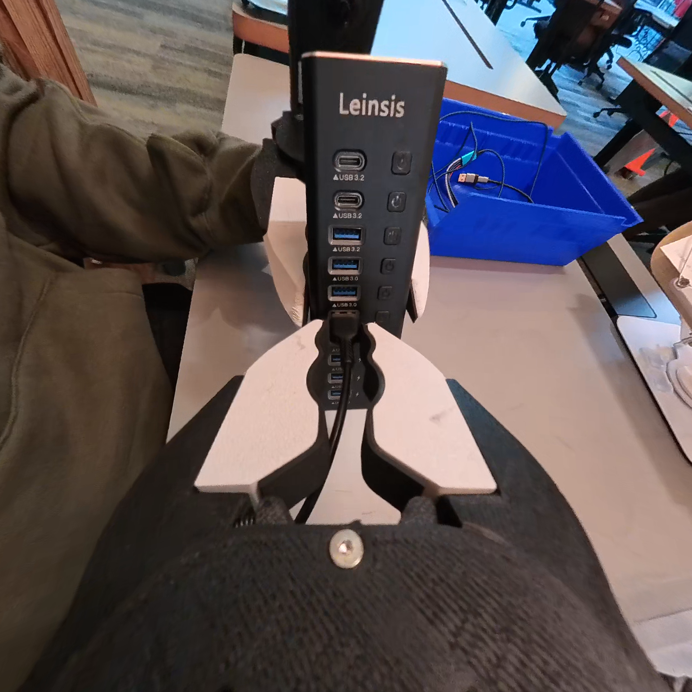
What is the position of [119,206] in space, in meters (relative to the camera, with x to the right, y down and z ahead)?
(-0.193, -0.118, 0.247)

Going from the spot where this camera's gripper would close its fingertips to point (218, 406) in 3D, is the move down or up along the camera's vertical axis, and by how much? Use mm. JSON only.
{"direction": "down", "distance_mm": 25}

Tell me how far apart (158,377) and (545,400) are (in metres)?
0.406

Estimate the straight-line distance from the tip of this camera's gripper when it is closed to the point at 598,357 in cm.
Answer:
42.9

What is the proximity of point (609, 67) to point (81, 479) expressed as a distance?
716.5cm

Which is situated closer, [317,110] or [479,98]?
[317,110]

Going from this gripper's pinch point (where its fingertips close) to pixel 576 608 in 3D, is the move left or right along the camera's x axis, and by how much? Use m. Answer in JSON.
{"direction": "right", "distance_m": 0.036}

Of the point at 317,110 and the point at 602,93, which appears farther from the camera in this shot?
the point at 602,93

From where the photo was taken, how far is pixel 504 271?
1.421ft

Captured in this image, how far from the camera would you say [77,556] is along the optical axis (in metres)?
0.174

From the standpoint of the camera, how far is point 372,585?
0.046m

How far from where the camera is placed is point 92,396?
0.208m

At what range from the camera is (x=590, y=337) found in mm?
413

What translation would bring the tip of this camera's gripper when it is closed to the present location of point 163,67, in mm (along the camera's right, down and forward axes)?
(-1067, -1618, 1553)

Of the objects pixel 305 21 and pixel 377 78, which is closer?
pixel 377 78

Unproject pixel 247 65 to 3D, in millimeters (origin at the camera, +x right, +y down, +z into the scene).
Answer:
(-176, -499, 516)

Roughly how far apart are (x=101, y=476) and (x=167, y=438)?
1.66 inches

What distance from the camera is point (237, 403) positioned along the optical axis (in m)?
0.084

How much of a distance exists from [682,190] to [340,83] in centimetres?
230.3

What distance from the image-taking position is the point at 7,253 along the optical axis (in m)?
0.201

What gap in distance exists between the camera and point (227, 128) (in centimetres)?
41.9

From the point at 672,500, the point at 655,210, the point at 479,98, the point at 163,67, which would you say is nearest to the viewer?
the point at 672,500

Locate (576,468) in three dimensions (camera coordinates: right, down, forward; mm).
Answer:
(244, 129, 307)

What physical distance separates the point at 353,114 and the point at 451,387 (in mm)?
98

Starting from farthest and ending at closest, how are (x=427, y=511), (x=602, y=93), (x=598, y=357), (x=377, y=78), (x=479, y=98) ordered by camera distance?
(x=602, y=93), (x=479, y=98), (x=598, y=357), (x=377, y=78), (x=427, y=511)

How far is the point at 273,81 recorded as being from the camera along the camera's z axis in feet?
1.681

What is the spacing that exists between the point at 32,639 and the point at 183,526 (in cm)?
21.0
